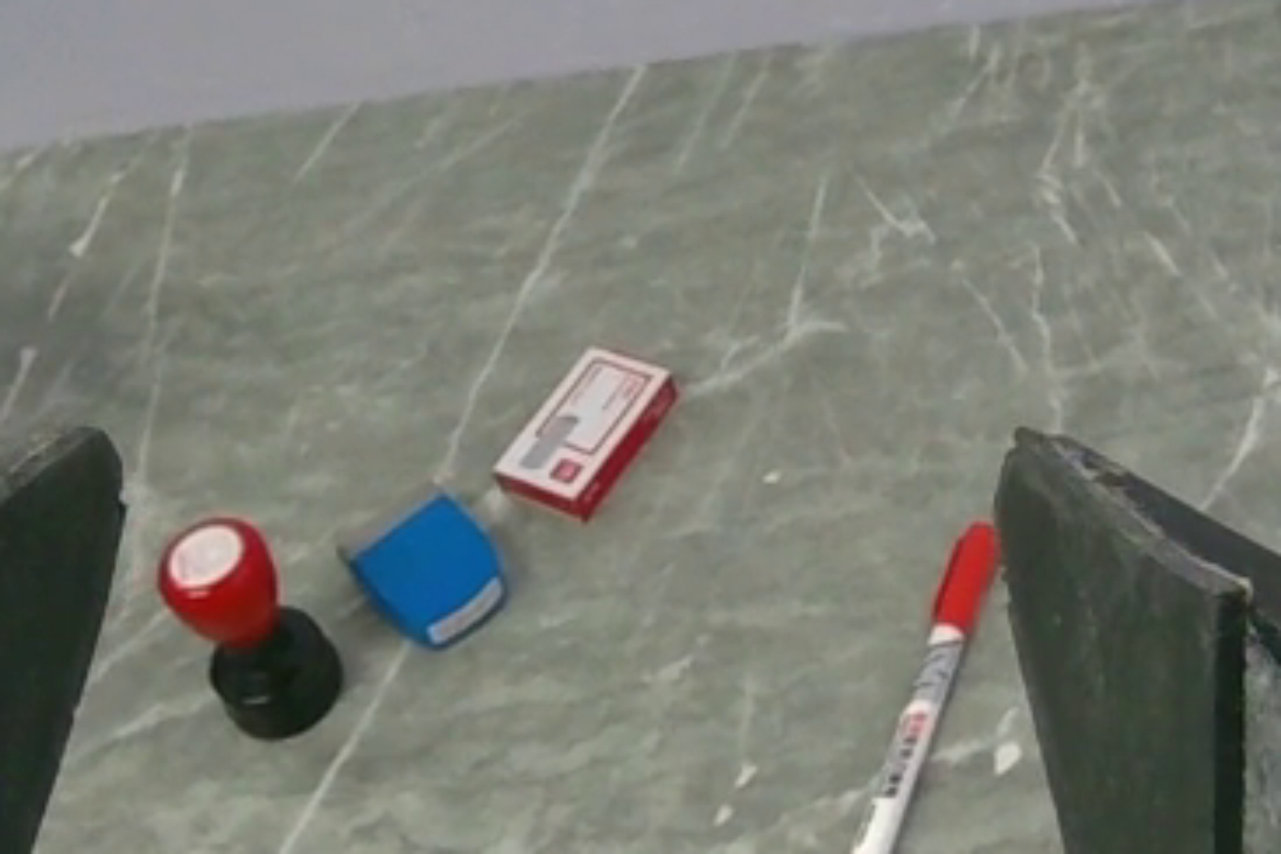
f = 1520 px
Query: Determine the physical width of the blue block.
Options: 0.043 m | 0.092 m
Result: 0.043 m
Query: How far from the camera would you say the blue block is?
Options: 0.520 m | 0.063 m | 0.257 m | 0.127 m
Result: 0.520 m
Query: At what distance from the camera does the red-capped marker @ [964, 610] appear?
Options: 0.833 m | 0.485 m | 0.283 m | 0.165 m
Result: 0.485 m
Query: For a two-finger grasp, how wide is the red cap @ [211, 575]?
Options: 0.035 m | 0.021 m | 0.007 m | 0.012 m
Result: 0.035 m
Query: What distance separates the red-capped marker @ [964, 610] from the blue block @ [428, 572]?
Options: 0.179 m | 0.098 m
Result: 0.179 m
